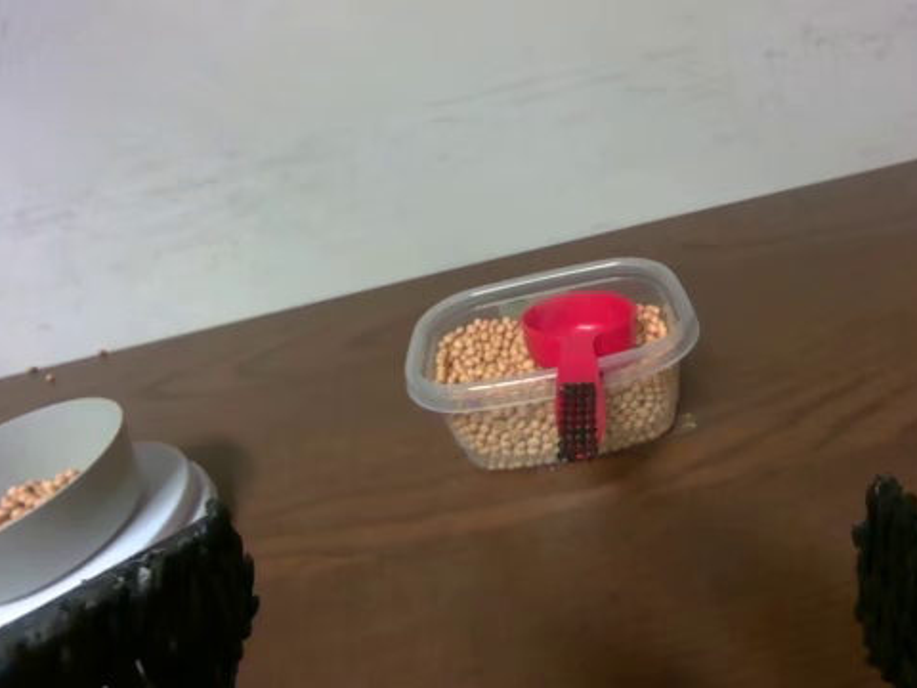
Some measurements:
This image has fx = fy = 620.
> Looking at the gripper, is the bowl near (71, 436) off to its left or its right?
left
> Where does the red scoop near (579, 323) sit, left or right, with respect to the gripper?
right
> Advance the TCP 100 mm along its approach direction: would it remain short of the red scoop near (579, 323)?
Yes.
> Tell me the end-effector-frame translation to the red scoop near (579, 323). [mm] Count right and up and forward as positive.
(21, -65, 250)
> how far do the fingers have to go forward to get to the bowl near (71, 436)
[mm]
230
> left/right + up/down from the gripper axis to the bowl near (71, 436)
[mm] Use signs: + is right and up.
(-276, -130)
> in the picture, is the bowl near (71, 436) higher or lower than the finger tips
Higher.
